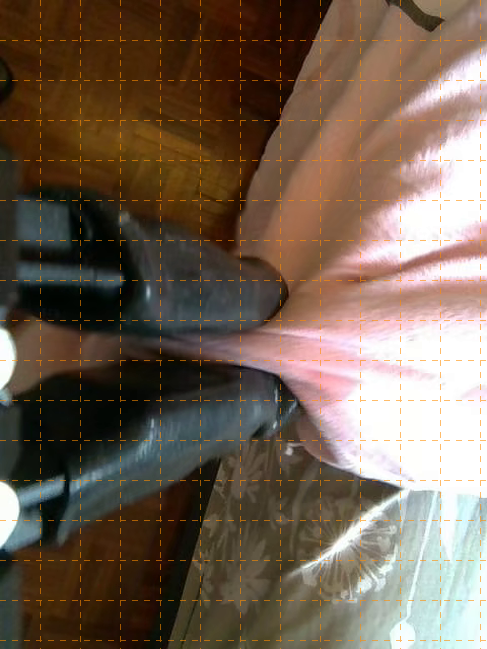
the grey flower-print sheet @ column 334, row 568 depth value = 31.6 centimeters
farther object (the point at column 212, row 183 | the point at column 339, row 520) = the point at column 212, row 183
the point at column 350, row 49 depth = 22.2 centimeters
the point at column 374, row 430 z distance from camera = 8.1 centimeters
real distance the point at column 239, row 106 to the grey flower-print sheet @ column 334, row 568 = 69.4 centimeters
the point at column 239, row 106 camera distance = 70.5 centimeters
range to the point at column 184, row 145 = 69.1 centimeters
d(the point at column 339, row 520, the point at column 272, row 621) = 10.8 centimeters
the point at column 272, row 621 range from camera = 33.2 centimeters
